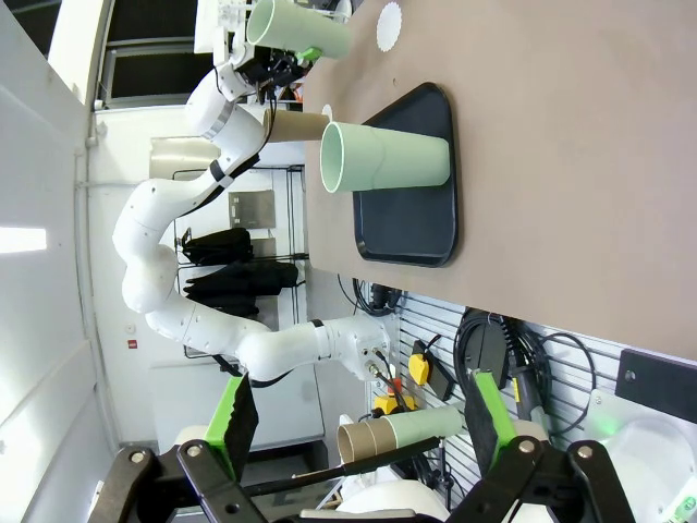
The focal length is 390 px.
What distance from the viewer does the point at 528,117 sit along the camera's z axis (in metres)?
0.361

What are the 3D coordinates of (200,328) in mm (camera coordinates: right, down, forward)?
(-347, 130, 860)

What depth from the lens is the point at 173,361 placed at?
3908 mm

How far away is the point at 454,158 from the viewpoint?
1.599 ft

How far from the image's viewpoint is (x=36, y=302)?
7.684ft

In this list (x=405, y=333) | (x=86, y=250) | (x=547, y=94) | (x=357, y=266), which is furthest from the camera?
(x=86, y=250)

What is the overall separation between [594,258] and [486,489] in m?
0.295

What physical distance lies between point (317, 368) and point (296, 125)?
3859 millimetres

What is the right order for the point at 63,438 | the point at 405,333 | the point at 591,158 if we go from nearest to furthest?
the point at 591,158, the point at 405,333, the point at 63,438

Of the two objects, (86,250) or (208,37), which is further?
(86,250)

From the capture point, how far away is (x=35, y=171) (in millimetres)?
2286

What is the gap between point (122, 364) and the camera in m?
3.710

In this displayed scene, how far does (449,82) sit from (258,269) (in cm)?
362.0

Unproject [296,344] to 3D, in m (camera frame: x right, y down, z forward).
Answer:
(-0.134, 0.179, 0.956)

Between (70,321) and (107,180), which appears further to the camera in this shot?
(107,180)

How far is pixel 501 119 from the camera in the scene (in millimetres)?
400

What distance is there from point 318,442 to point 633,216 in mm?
5059

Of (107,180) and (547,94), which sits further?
(107,180)

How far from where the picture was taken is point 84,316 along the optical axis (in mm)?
3368

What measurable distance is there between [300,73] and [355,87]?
0.201 m

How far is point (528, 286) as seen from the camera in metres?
0.391

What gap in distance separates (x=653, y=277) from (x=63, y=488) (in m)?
3.564

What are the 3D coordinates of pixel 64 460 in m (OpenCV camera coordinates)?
(-2.326, 1.526, 2.322)
